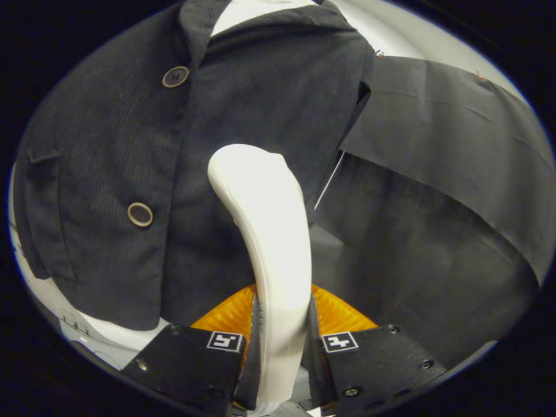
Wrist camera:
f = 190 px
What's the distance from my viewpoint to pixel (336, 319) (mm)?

86 mm

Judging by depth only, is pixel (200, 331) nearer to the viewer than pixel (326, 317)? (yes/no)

yes

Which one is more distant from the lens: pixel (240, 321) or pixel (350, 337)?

pixel (240, 321)

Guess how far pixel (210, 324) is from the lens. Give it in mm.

78 mm

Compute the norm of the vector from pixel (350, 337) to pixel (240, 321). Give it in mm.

61 mm

